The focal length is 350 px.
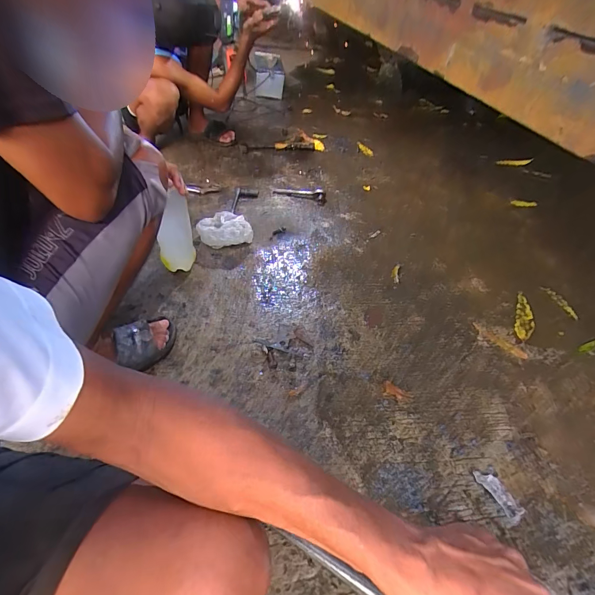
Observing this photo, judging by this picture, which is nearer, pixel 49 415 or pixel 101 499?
pixel 49 415

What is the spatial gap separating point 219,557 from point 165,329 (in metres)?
0.60

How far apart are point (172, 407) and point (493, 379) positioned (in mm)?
744

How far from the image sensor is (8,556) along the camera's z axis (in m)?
0.28

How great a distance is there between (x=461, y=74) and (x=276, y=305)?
23.87 inches

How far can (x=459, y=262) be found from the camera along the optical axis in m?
1.05

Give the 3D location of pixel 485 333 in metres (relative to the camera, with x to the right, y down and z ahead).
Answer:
(0.467, 0.090, 0.865)

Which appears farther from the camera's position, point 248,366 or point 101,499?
point 248,366

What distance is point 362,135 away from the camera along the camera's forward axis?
4.781ft

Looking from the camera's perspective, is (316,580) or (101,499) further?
(316,580)

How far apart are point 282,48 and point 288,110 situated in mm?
230

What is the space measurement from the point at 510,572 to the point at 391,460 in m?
0.41

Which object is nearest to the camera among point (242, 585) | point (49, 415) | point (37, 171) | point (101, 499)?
point (49, 415)

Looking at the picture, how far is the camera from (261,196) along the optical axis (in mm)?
1212

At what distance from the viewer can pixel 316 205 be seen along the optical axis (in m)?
1.19

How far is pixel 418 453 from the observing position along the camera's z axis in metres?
0.66

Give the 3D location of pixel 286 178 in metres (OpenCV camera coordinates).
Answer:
(-0.041, -0.447, 1.305)

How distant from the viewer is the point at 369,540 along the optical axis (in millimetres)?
237

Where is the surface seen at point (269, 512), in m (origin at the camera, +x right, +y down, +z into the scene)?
(-0.021, 0.162, 0.261)

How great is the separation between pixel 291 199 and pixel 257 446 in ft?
3.38

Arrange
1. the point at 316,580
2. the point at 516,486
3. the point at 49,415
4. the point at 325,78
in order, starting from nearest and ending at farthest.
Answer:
the point at 49,415, the point at 316,580, the point at 516,486, the point at 325,78

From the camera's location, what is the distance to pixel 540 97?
13.34 inches

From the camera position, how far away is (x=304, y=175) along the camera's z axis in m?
1.32
